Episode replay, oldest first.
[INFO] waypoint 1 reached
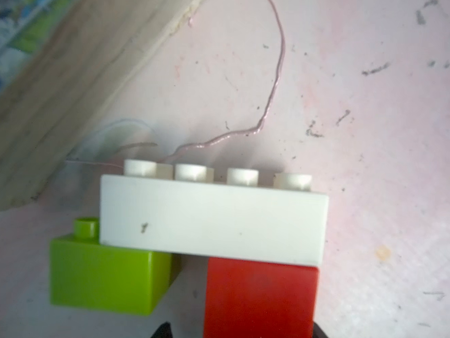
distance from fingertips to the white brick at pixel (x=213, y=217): 5.4 cm
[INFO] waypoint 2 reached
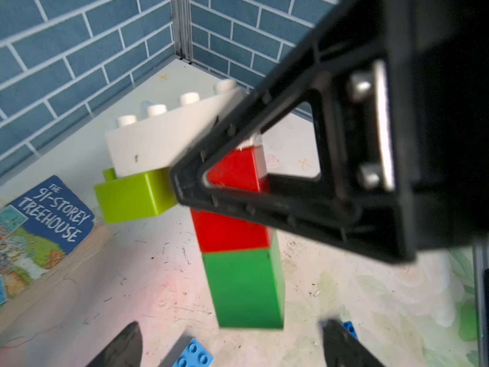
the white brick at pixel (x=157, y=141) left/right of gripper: left
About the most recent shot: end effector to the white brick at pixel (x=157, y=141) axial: 3.7 cm
